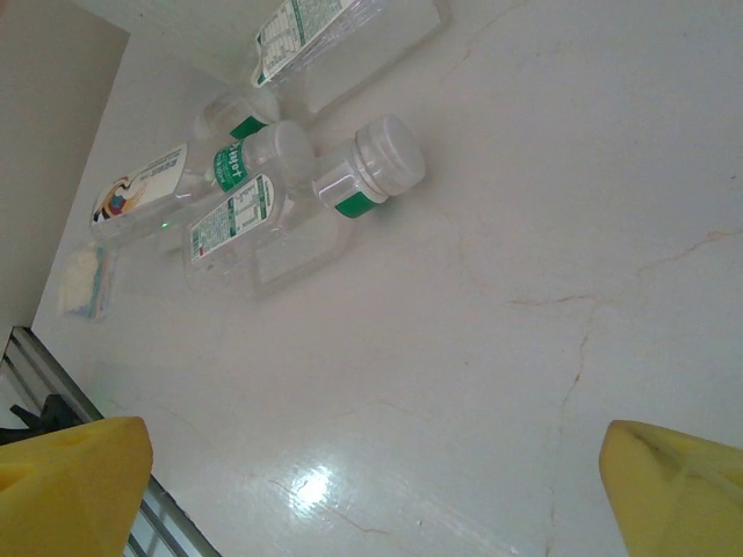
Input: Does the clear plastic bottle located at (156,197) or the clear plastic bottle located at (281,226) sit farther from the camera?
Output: clear plastic bottle located at (156,197)
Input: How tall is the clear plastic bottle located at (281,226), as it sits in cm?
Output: 5.9
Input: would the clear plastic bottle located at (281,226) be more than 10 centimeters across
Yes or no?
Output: no
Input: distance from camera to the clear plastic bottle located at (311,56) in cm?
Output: 27.2
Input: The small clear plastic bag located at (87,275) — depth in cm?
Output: 51.5
